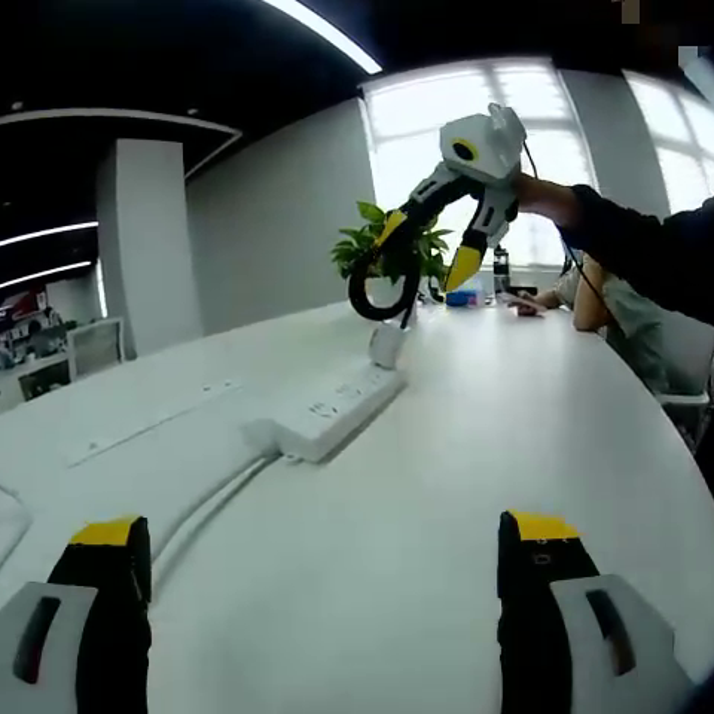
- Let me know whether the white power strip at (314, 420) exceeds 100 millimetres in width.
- no
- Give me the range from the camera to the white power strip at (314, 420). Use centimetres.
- about 25.8 centimetres
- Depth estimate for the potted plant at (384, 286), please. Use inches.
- about 34.3 inches
